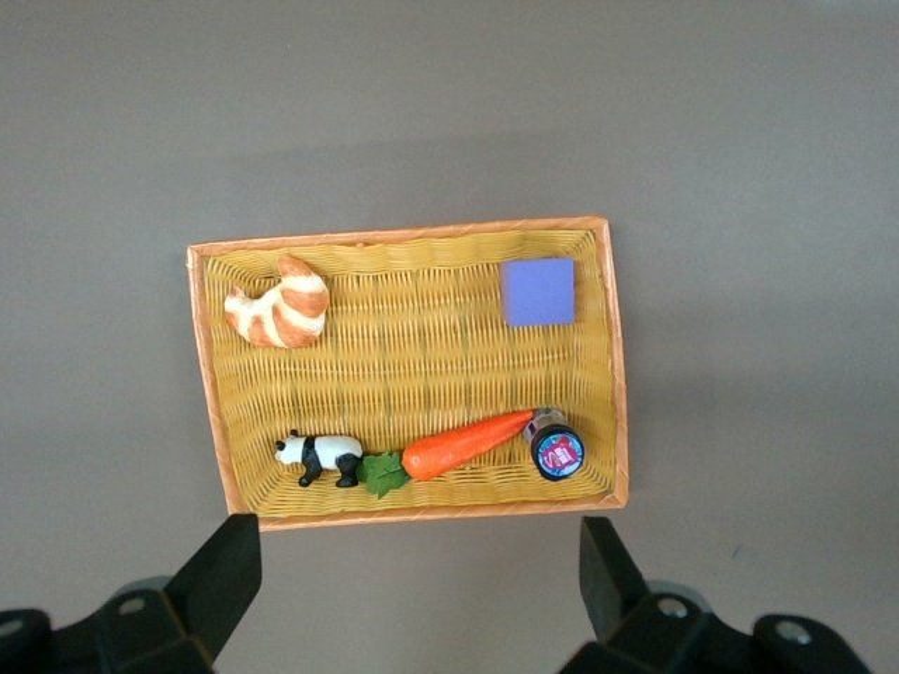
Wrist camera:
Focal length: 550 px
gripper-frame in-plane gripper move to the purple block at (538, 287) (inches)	right by 3.5, up by 3.3
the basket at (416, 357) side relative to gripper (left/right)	left
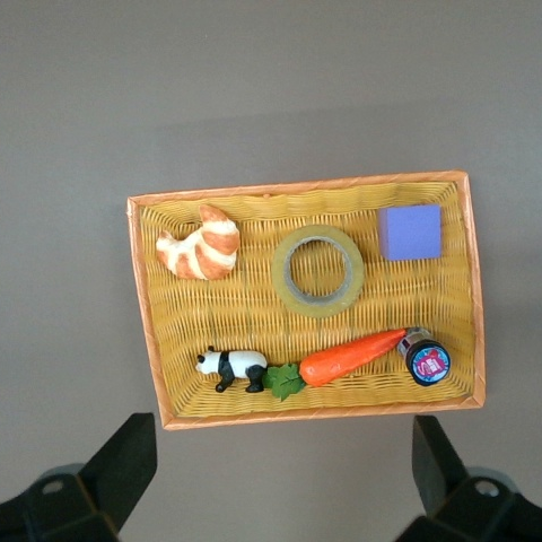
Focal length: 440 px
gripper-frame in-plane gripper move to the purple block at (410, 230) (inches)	right by 4.8, up by 3.3
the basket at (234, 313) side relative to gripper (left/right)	left
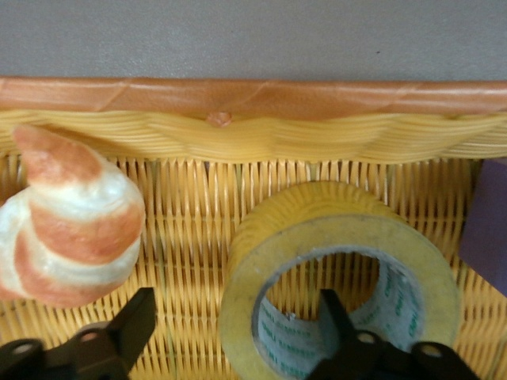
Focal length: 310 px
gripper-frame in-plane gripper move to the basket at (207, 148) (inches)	left by 0.5, up by 3.3
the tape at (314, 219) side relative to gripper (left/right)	right
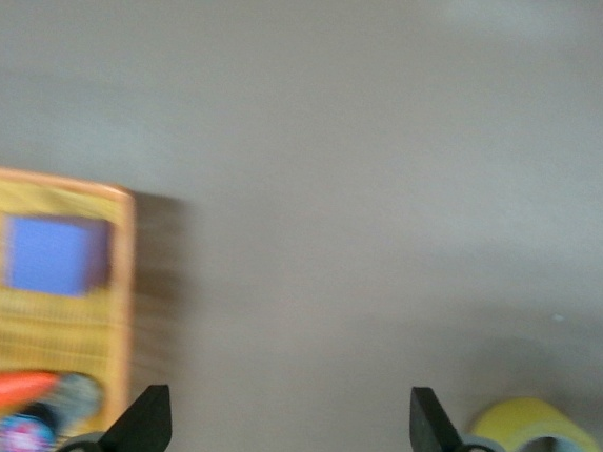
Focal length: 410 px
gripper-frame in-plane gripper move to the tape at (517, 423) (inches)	right by 8.2, down by 4.8
